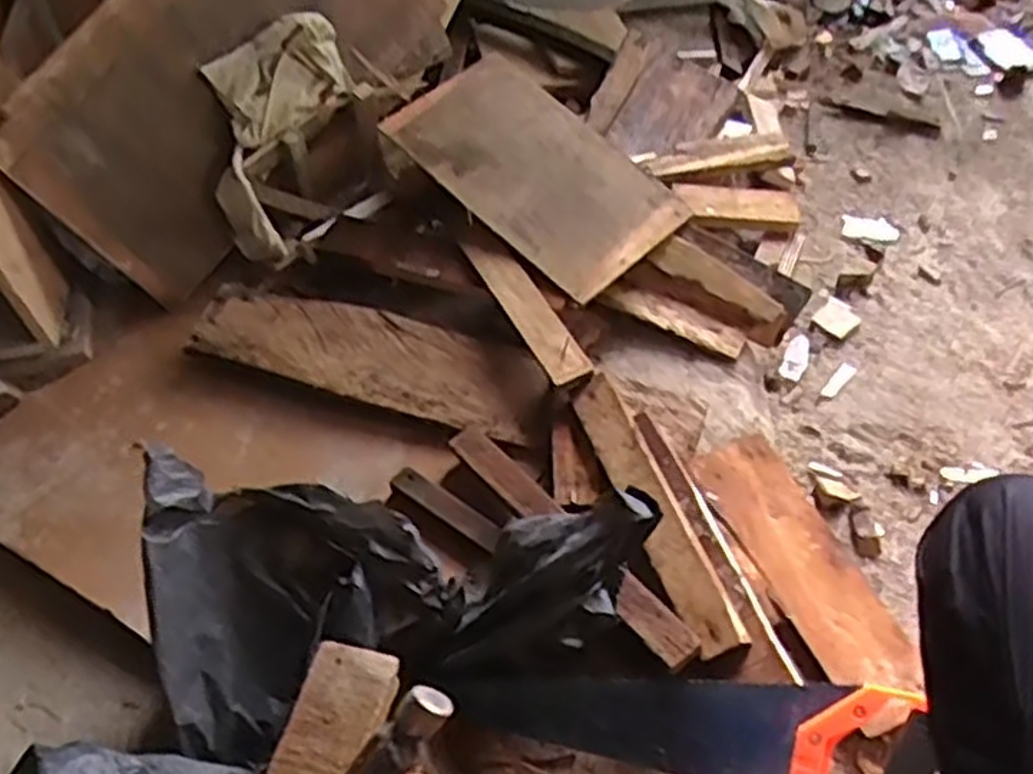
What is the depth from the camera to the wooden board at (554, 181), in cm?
106.0
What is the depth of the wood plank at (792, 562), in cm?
87.1
